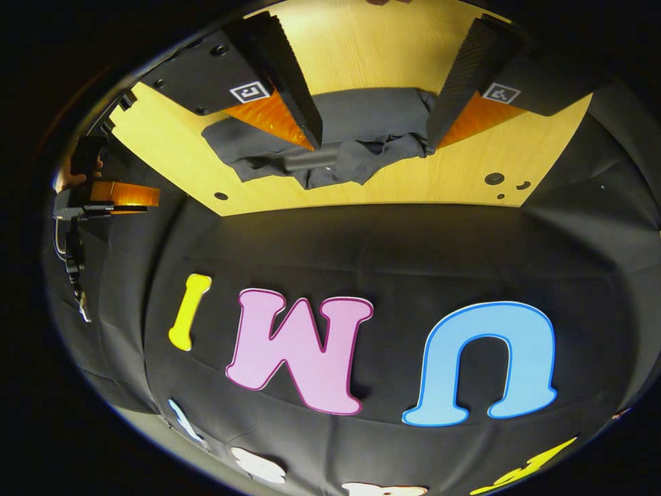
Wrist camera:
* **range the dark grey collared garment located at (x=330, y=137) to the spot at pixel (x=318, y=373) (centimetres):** 55
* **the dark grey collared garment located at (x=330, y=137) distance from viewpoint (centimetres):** 40
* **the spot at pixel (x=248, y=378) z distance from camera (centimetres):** 44
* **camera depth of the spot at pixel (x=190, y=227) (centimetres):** 80
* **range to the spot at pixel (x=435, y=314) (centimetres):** 38
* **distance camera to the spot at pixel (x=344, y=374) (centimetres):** 38
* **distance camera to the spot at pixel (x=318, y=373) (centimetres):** 40
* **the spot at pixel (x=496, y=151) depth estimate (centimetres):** 32
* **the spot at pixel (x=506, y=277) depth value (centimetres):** 36
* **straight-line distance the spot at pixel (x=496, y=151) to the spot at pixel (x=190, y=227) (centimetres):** 106
